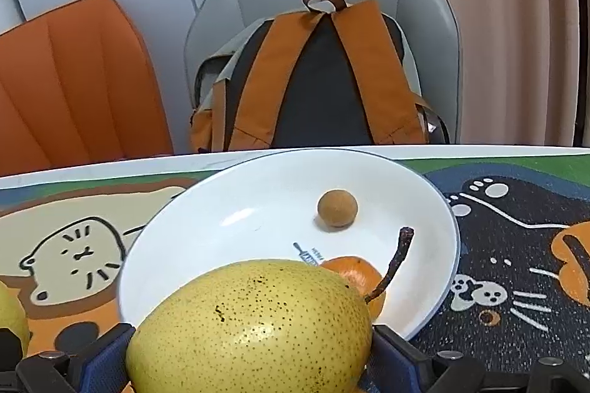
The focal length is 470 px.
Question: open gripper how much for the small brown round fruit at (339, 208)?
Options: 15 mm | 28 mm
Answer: 28 mm

